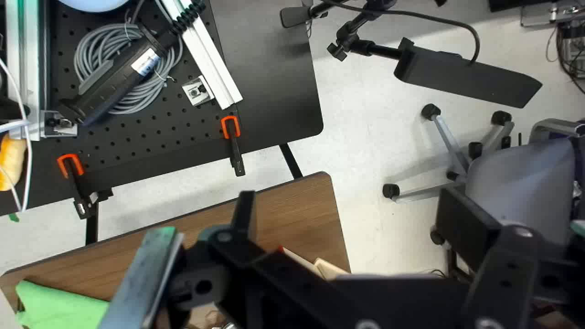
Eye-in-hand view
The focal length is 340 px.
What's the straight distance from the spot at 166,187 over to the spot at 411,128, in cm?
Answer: 107.2
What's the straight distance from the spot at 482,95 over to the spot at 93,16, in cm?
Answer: 56.6
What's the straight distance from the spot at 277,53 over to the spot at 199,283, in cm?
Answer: 54.6
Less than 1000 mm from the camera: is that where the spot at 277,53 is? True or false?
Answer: True.
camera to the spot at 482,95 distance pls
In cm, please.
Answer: 41.0
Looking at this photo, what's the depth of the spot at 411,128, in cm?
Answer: 150.7
